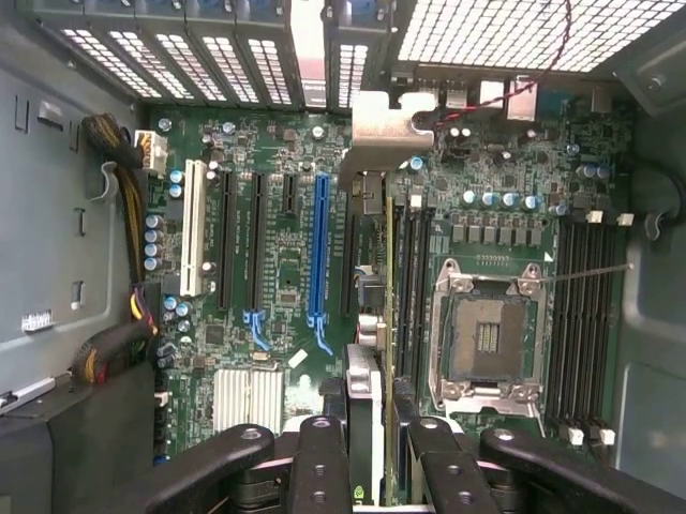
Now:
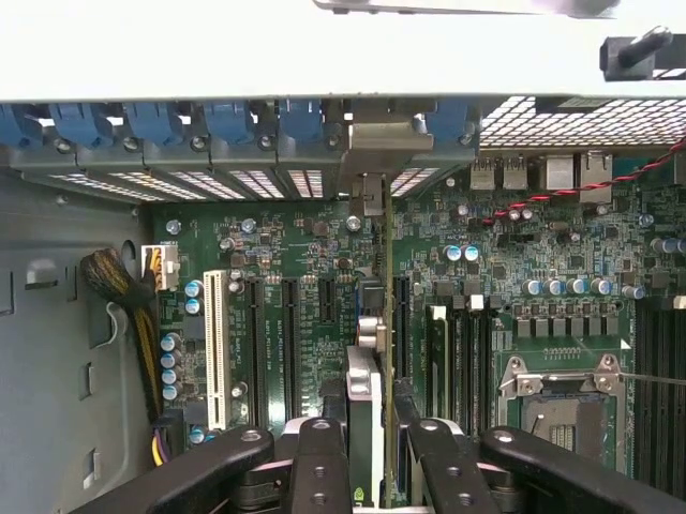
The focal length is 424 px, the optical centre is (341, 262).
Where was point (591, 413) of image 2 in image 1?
[513, 314]
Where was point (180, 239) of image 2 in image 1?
[170, 136]
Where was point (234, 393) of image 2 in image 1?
[204, 267]
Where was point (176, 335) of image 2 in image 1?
[160, 217]
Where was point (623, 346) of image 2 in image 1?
[546, 258]
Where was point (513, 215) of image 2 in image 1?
[454, 131]
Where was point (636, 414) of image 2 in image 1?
[554, 320]
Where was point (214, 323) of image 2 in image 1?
[192, 204]
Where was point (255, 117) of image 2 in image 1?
out of view
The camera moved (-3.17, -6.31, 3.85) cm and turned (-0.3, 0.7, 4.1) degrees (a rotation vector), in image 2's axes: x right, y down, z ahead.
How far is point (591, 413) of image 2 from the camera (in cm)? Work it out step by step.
Match in image 1: (513, 314)
Lens distortion: small
With the camera's turn undone = (513, 314) rotated by (0.3, -0.7, -4.1) degrees = (510, 299)
Shift in y = 299 − 413 = -114 px
Pixels from centre = 299 − 262 = 37 px
Depth = (focal length × move down − pixels from centre × move ahead) ÷ shift = (424 × (-6.31) − 37 × 3.85) ÷ (-114) = (-2675.44 − 142.45) ÷ (-114) = -2817.89 ÷ (-114) = 24.7 cm
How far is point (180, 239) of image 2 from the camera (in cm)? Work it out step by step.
Match in image 1: (170, 136)
Lens distortion: small
With the camera's turn undone = (170, 136) rotated by (0.3, -0.7, -4.1) degrees = (155, 146)
Shift in y = 146 − 239 = -93 px
Pixels from centre = 146 − 262 = -116 px
Depth = (focal length × move down − pixels from centre × move ahead) ÷ shift = (424 × (-6.31) − (-116) × 3.85) ÷ (-93) = (-2675.44 − (-446.6)) ÷ (-93) = -2228.84 ÷ (-93) = 24.0 cm
